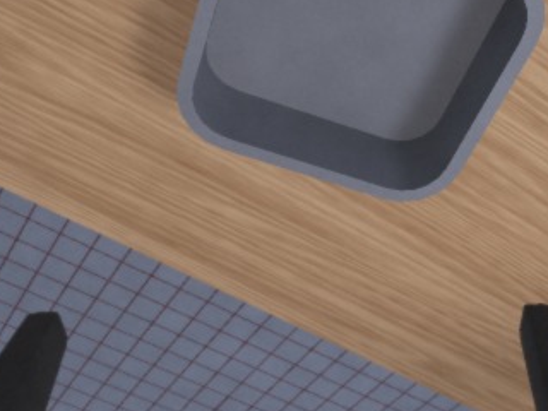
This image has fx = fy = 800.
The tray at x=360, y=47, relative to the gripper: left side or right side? Right
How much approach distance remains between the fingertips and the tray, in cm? ~22.3 cm
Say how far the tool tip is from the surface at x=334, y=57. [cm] ~23.5 cm
